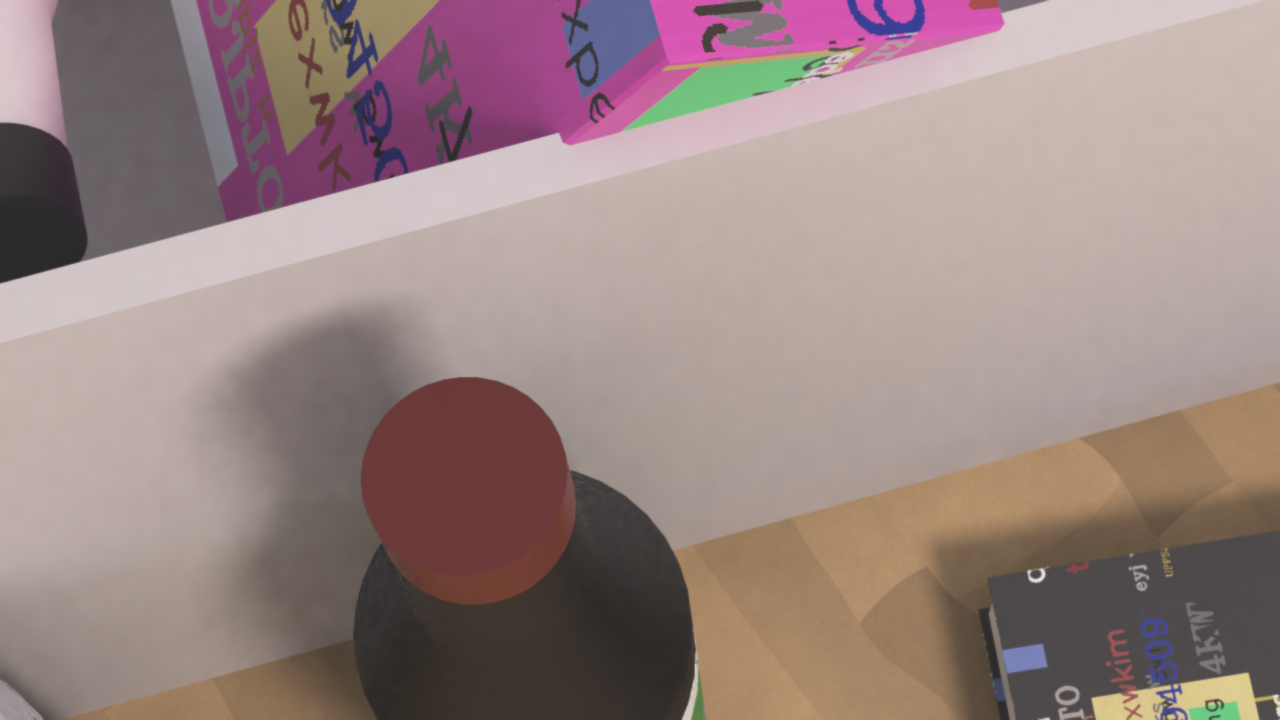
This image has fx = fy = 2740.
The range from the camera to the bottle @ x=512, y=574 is 40 cm.
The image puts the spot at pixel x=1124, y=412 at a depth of 62 cm.
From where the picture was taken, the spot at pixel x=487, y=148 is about 45 cm away.
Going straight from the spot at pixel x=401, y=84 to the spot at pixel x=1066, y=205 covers 12 cm.
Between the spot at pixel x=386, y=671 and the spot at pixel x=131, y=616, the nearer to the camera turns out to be the spot at pixel x=386, y=671.
